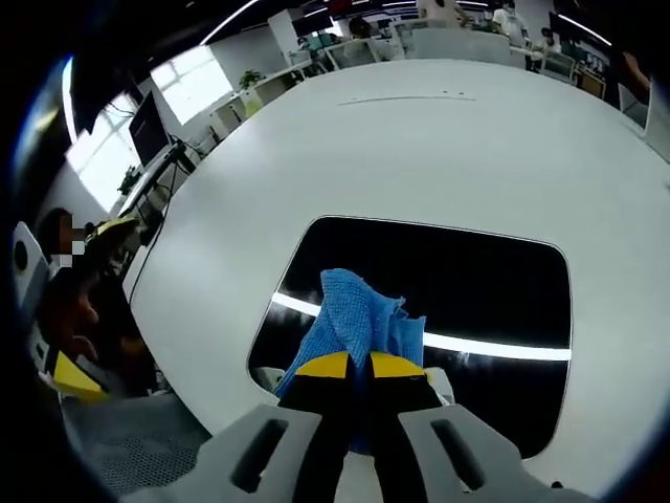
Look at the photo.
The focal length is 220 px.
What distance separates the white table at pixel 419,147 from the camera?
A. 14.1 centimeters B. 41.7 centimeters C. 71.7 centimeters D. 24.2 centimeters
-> D
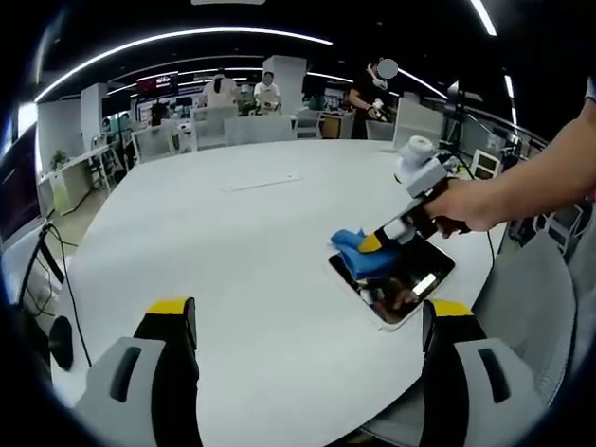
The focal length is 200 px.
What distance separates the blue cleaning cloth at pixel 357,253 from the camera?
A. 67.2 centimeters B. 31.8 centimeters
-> B
